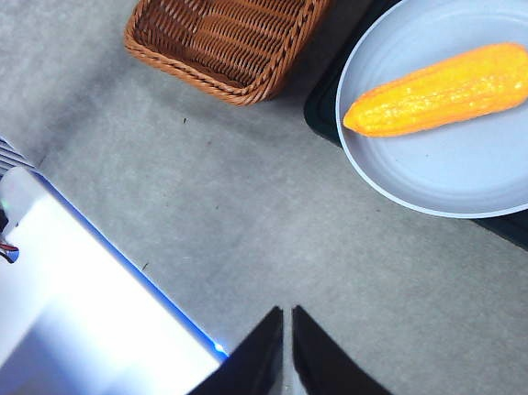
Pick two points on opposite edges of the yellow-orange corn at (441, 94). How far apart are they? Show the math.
Real span ≈ 4.3 cm
Edges: (434, 64), (449, 122)
Apparent span = sqrt((449 - 434)^2 + (122 - 64)^2) = 60 px
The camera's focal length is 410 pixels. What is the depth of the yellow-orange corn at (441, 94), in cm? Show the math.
Depth = focal length * real span / apparent span = 410 * 4.3 / 60 = 29.4 cm
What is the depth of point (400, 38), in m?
0.355
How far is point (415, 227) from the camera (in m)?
0.326
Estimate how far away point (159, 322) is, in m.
0.392
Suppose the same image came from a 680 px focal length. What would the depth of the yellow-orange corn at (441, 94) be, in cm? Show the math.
Depth = focal length * real span / apparent span = 680 * 4.3 / 60 = 48.7 cm
